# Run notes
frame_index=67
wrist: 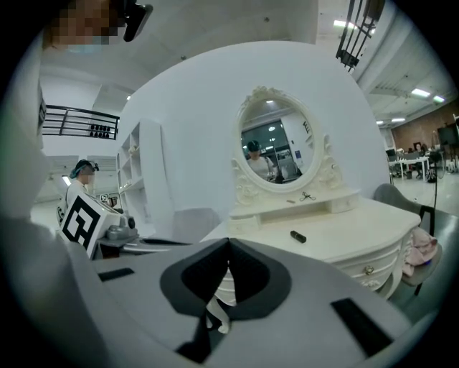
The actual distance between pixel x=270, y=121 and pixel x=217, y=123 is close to 39.0cm.
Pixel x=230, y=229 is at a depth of 53.6cm.
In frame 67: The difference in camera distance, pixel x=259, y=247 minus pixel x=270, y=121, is -53.4cm.
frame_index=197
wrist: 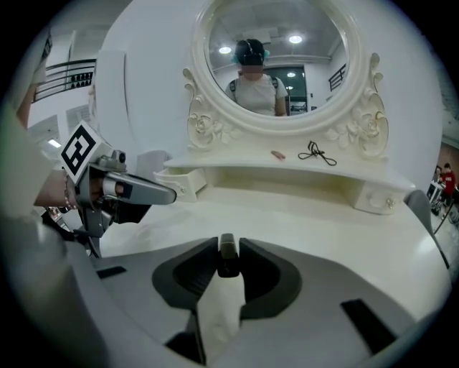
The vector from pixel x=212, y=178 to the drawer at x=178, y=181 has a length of 10.8cm.
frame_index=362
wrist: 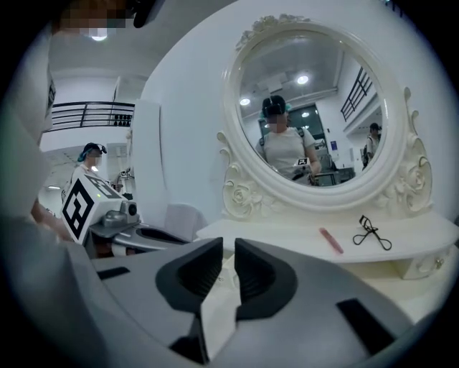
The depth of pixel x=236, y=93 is 32.6cm.
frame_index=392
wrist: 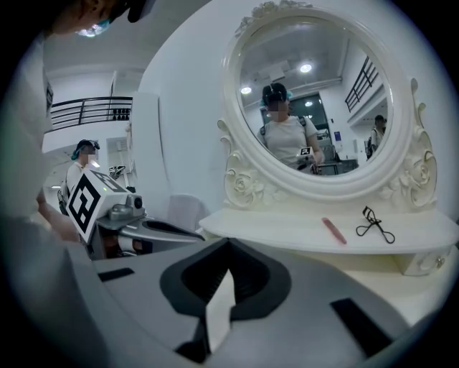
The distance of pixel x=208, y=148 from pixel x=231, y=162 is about 18.2cm.
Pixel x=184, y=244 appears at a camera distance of 11.1cm.
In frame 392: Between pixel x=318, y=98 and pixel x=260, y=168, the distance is 25.4cm.
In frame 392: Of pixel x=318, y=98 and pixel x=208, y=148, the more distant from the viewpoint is pixel x=208, y=148.
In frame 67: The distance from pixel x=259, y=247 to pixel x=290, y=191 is 57.5cm.
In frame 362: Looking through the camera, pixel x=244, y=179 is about 33.7cm away.
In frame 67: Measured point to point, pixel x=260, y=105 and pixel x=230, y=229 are 80.0cm apart.
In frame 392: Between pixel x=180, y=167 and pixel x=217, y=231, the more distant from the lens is pixel x=180, y=167.
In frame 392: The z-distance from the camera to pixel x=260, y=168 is 28.7cm.
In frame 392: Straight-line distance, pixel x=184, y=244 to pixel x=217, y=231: 16.6cm.
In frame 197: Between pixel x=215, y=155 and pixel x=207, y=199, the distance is 13.6cm.
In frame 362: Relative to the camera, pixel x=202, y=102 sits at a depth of 46.7cm.
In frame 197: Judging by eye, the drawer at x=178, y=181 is 24.4cm from the camera.
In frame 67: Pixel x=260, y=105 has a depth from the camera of 62.9cm.
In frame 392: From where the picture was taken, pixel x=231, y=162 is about 35.5cm away.
